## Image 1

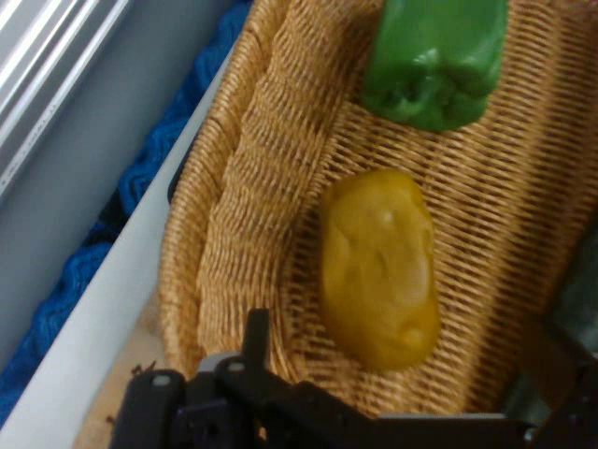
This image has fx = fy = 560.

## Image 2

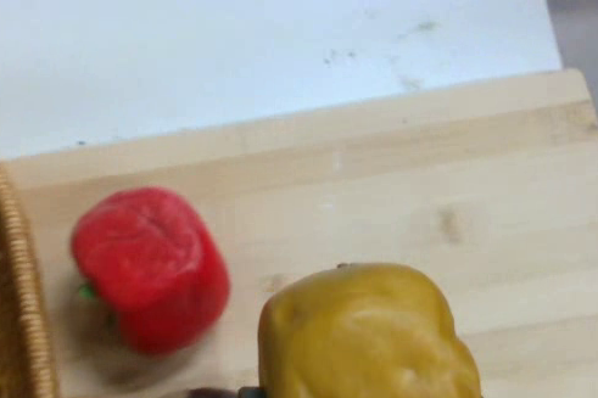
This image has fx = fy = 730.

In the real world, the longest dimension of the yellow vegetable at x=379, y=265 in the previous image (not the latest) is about 9 centimetres.
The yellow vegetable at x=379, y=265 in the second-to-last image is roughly 5 centimetres across.
